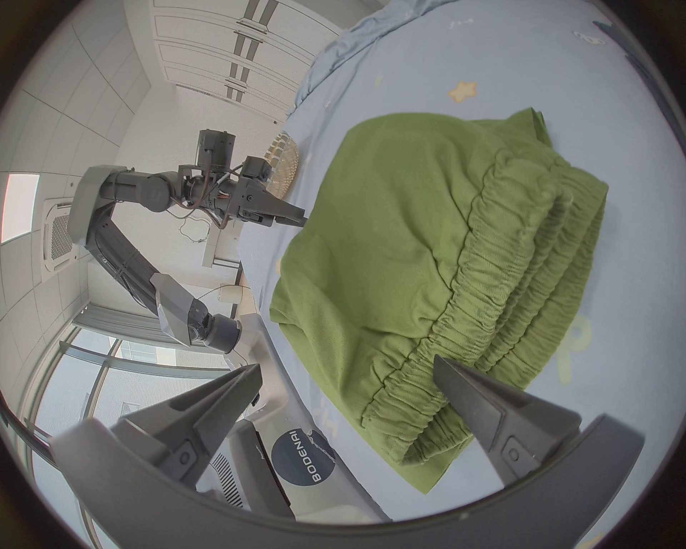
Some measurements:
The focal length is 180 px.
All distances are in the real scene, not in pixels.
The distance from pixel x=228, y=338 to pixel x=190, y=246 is 318.7cm.
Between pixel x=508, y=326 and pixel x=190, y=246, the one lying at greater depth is pixel x=190, y=246.
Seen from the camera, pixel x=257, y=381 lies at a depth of 7.9cm.
